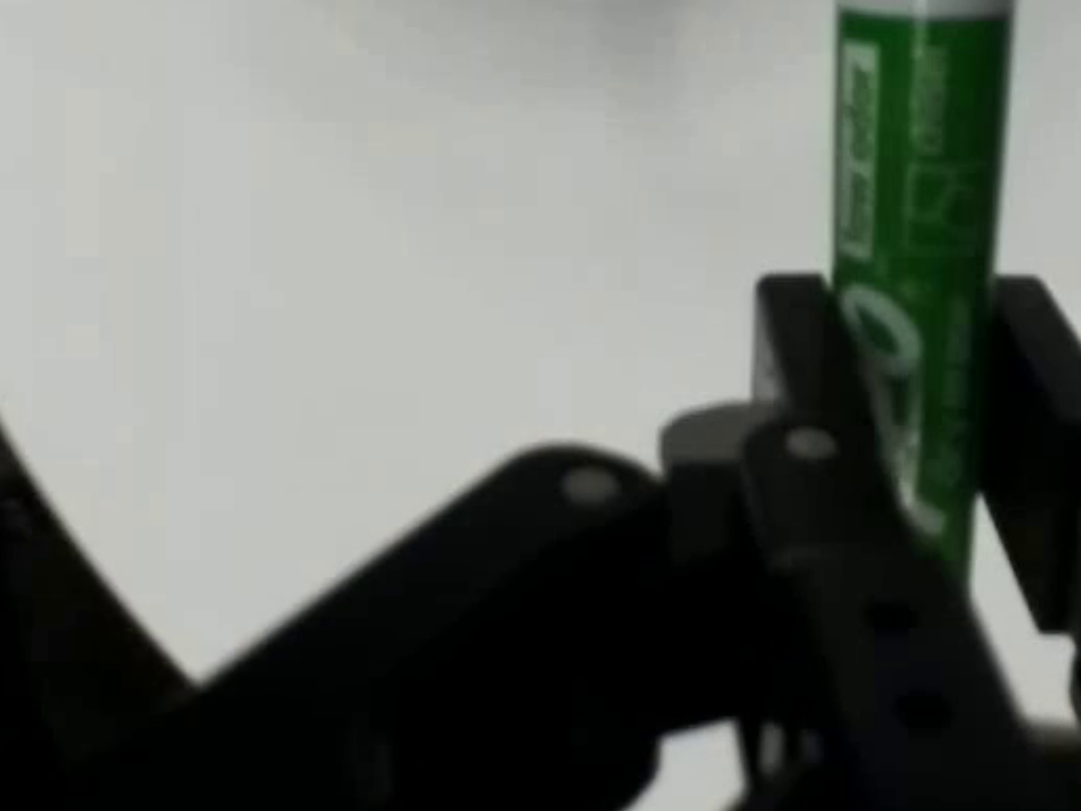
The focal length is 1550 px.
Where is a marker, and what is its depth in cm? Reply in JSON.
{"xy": [924, 142], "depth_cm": 14.9}
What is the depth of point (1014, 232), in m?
0.362
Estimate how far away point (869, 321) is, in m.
0.155
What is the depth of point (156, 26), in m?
0.401
